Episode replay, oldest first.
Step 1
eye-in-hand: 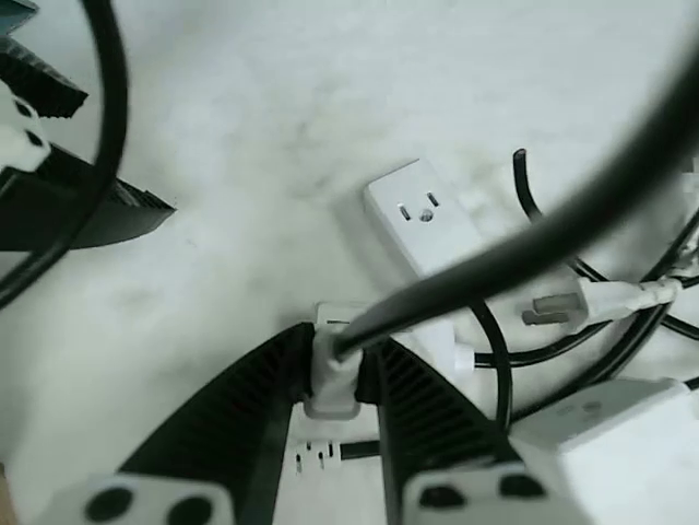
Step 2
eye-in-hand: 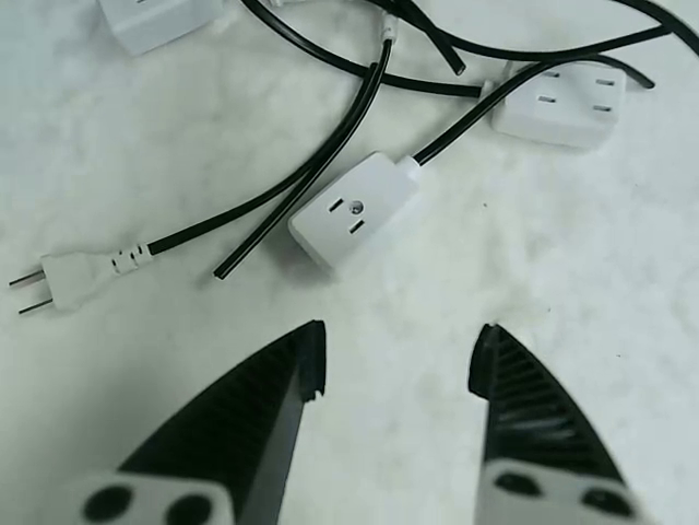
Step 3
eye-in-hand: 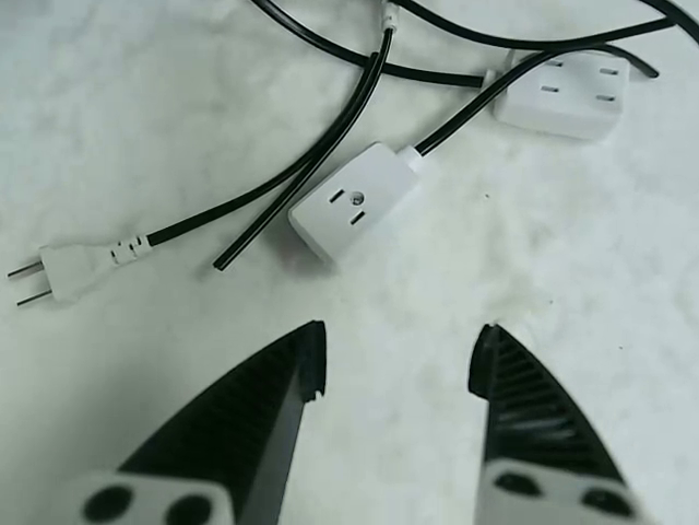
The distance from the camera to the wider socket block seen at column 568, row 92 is 20 centimetres.
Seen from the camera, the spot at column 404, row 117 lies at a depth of 21 centimetres.
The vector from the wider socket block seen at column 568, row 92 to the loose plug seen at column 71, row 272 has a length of 21 centimetres.
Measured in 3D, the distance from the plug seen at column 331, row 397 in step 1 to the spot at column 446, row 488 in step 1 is 5 centimetres.
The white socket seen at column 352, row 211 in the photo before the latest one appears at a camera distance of 19 centimetres.
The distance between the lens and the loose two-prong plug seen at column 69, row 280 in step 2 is 19 centimetres.
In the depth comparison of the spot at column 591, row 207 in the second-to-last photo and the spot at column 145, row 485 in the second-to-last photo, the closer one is the spot at column 145, row 485 in the second-to-last photo.
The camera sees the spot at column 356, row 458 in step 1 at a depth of 17 centimetres.
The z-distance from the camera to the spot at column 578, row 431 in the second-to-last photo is 9 centimetres.
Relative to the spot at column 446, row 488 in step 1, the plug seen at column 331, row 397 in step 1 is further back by 5 centimetres.
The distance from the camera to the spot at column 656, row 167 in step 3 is 21 centimetres.
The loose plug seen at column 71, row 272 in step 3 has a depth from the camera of 19 centimetres.
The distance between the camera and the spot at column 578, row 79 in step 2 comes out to 20 centimetres.
